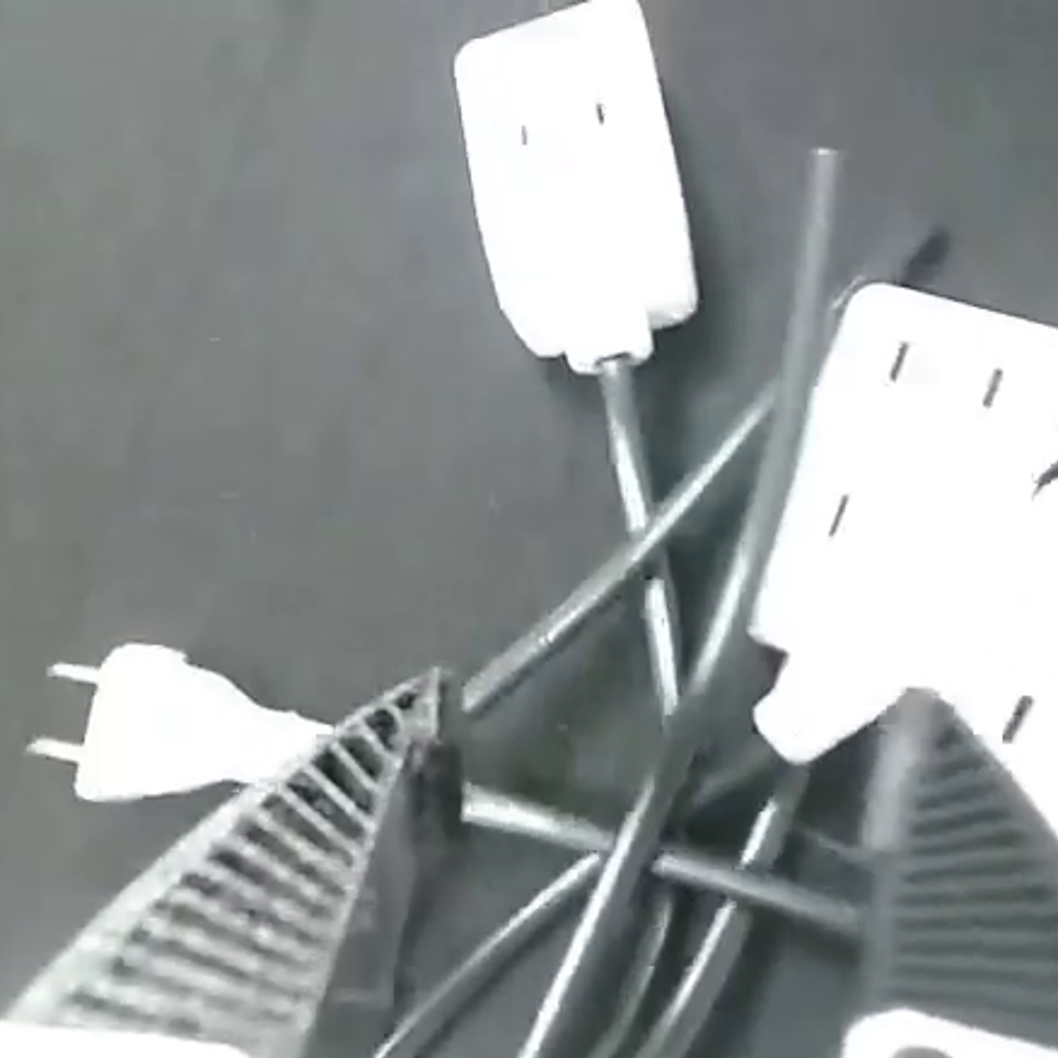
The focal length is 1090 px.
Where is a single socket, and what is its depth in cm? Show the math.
Location: (573, 172)
Edges: (477, 213), (677, 167)
Size in the image = sqrt((677 - 477)**2 + (213 - 167)**2) = 205 px
Real size ~ 3.1 cm
Depth = focal length * real size / size in the image = 1090 * 3.1 / 205 = 16.5 cm
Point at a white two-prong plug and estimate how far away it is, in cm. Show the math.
Location: (163, 723)
Edges: (184, 655), (202, 789)
Size in the image = sqrt((202 - 184)**2 + (789 - 655)**2) = 135 px
Real size ~ 2.3 cm
Depth = focal length * real size / size in the image = 1090 * 2.3 / 135 = 18.6 cm
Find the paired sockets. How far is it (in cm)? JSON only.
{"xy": [984, 530], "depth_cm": 13.8}
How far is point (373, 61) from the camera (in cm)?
19.6
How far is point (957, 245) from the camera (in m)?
0.161
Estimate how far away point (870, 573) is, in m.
0.141
